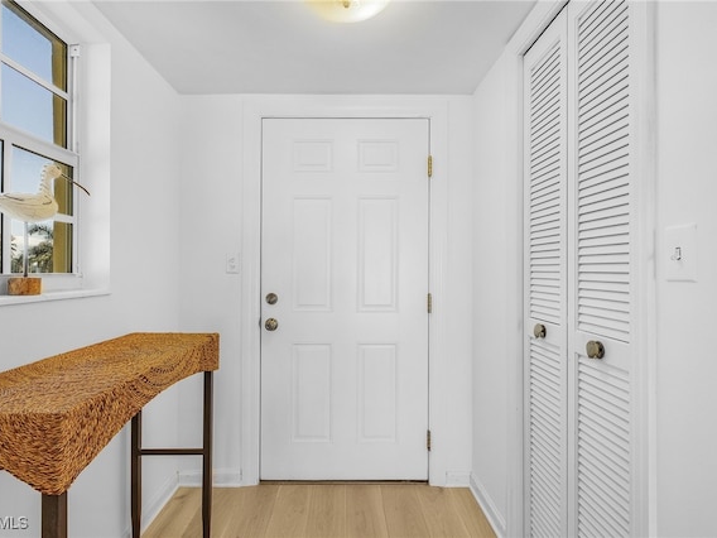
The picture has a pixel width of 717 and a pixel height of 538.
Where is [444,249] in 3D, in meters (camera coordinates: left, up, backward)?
(-0.47, 0.11, -2.72)

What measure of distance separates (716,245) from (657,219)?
0.21 meters

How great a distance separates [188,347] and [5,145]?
2.72 ft

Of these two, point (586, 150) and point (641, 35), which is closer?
point (641, 35)

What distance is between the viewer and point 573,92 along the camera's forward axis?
1.62m

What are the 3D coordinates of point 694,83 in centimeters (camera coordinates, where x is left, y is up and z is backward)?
(-70, 39, -105)

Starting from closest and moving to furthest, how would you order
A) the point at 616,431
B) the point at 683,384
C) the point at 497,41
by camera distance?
the point at 683,384 → the point at 616,431 → the point at 497,41

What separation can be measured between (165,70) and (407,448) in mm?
2316

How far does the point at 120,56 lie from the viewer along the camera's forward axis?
1981 millimetres

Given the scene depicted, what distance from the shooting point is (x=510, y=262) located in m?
2.12

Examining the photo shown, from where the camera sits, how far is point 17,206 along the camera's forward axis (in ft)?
4.24

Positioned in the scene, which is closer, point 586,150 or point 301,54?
point 586,150

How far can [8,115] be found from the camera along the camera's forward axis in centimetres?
151

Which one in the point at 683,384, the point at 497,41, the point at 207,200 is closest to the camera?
the point at 683,384

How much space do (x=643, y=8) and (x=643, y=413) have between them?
3.18 feet

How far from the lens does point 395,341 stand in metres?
2.74

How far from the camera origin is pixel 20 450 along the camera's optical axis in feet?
2.70

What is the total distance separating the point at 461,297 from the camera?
8.96ft

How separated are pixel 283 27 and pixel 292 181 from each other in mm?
904

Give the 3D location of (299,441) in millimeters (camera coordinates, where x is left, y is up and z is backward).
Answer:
(324, -947, -2707)

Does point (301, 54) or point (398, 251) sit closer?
point (301, 54)

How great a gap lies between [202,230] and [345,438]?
1386 millimetres

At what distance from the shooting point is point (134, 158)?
2.12m
